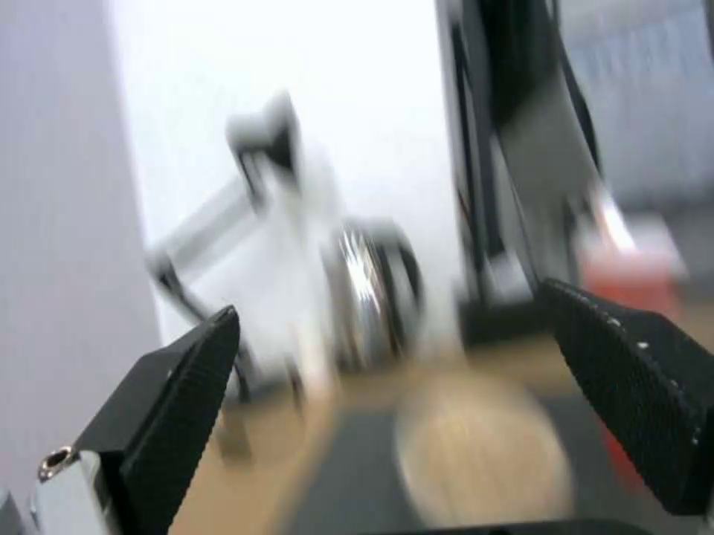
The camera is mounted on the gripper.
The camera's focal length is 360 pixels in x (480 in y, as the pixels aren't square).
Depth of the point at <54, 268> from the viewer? around 0.838 metres
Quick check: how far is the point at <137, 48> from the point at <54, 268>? around 0.522 metres
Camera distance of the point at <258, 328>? around 0.976 metres
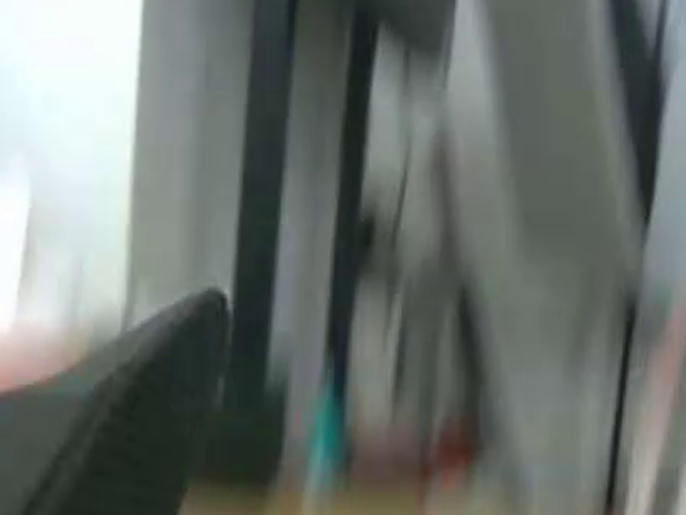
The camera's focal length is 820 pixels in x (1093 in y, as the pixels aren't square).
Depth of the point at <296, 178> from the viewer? around 1.201 metres
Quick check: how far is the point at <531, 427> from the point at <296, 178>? around 2.058 metres
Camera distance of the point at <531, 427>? around 3.017 metres
